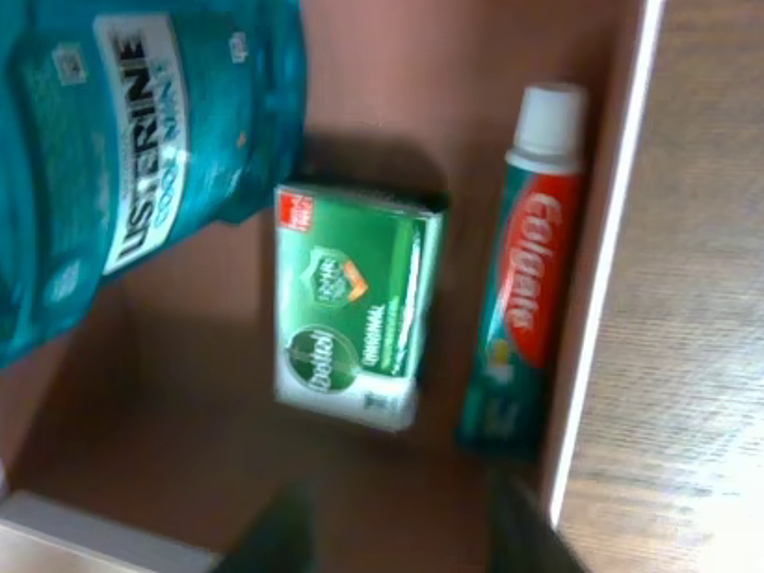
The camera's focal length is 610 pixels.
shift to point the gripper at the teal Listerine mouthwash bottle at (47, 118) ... Left: 2.3 in; up: 2.1 in
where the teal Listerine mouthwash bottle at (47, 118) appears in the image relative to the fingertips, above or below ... Above
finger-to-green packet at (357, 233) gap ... 4.5 in
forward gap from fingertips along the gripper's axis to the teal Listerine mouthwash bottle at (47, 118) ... 1.4 in
